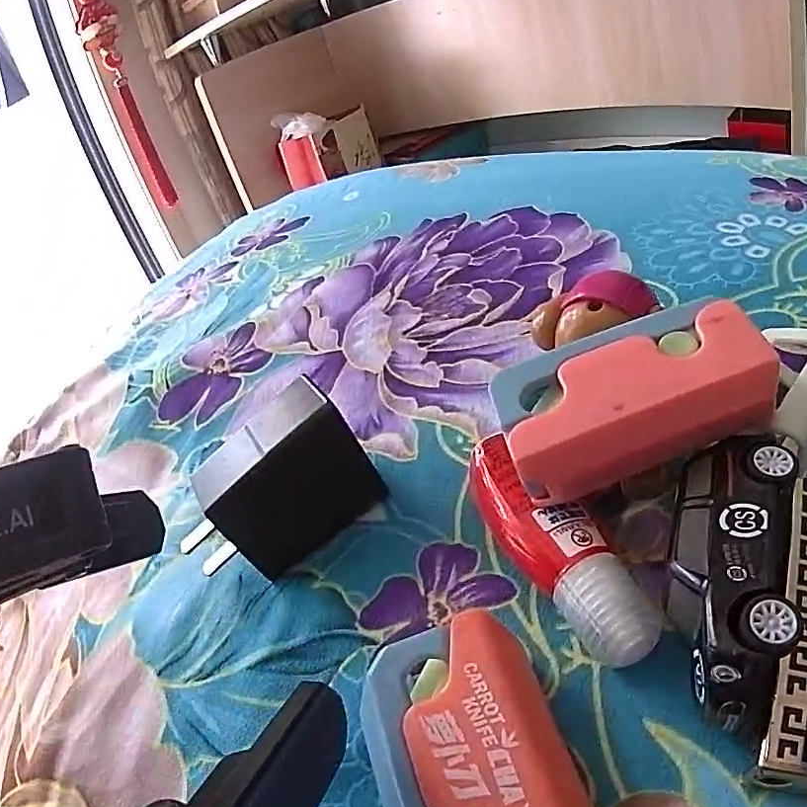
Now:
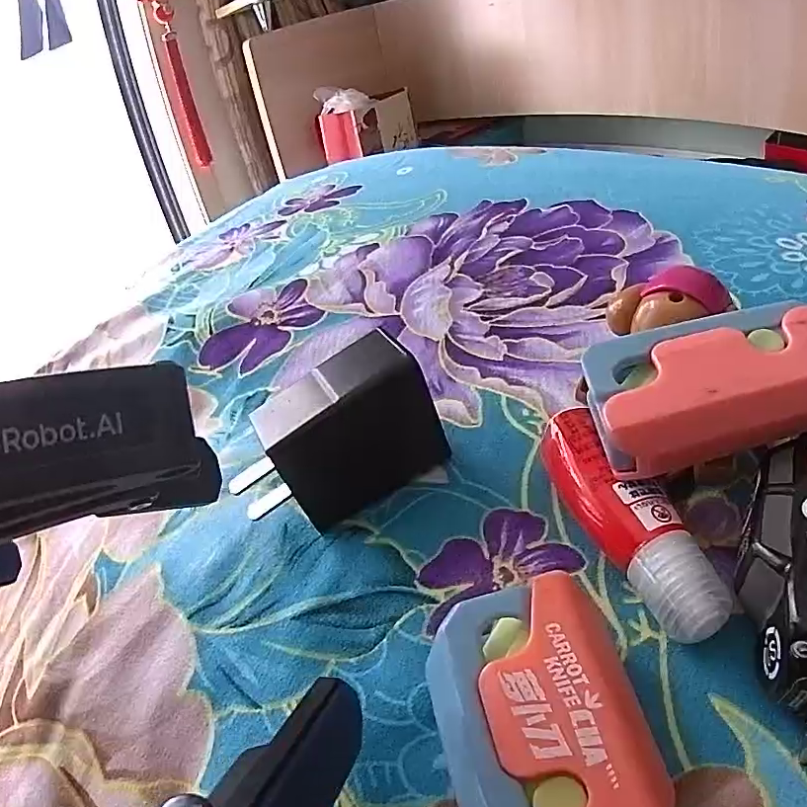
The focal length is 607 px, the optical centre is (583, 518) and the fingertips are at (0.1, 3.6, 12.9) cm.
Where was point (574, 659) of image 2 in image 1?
[491, 698]
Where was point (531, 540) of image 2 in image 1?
[464, 573]
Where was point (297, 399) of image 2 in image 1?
[232, 455]
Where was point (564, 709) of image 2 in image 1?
[482, 749]
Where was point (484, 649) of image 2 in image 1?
[412, 691]
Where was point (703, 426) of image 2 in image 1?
[612, 444]
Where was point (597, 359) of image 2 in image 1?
[505, 384]
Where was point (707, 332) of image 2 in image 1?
[615, 343]
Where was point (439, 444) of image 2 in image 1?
[374, 483]
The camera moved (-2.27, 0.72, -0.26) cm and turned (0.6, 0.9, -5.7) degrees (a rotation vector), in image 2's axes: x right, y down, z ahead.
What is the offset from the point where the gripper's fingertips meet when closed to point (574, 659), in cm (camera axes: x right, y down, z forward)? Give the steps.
Match in image 1: (491, 698)
Lens distortion: small
With the camera's turn undone = (491, 698) rotated by (-0.6, -0.9, 5.7) degrees = (463, 695)
Shift in x = 463 - 574 = -111 px
Pixels from centre = 463 - 583 = -120 px
Depth = (focal length × move right - pixels from centre × move ahead) / shift = (607 × (-2.27) - (-120) × (-0.26)) / (-111) = (-1377.89 - 31.2) / (-111) = -1409.09 / (-111) = 12.7 cm
Right of the camera = (x - centre x) × depth / focal length = (574 - 583) × 12.7 / 607 = -0.2 cm
Down from the camera = (y - centre y) × depth / focal length = (659 - 518) × 12.7 / 607 = 3.0 cm
Offset = (right, down, depth) - fingertips = (-0.2, 3.0, 12.7) - (0.1, 3.6, 12.9) = (-0.3, -0.6, -0.2) cm
Between the fingers? yes
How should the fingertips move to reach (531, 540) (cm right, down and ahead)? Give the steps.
Match in image 1: (464, 573)
Lens distortion: small
With the camera's turn undone = (464, 573) rotated by (-0.6, -0.9, 5.7) degrees = (449, 567)
Shift in x = 449 - 531 = -82 px
Pixels from centre = 449 - 583 = -134 px
Depth = (focal length × move right - pixels from centre × move ahead) / shift = (607 × (-2.27) - (-134) × (-0.26)) / (-82) = (-1377.89 - 34.84) / (-82) = -1412.73 / (-82) = 17.2 cm
Right of the camera = (x - centre x) × depth / focal length = (531 - 583) × 17.2 / 607 = -1.5 cm
Down from the camera = (y - centre y) × depth / focal length = (540 - 518) × 17.2 / 607 = 0.6 cm
Offset = (right, down, depth) - fingertips = (-1.5, 0.6, 17.2) - (0.1, 3.6, 12.9) = (-1.6, -3.0, 4.3) cm
Between the fingers? no
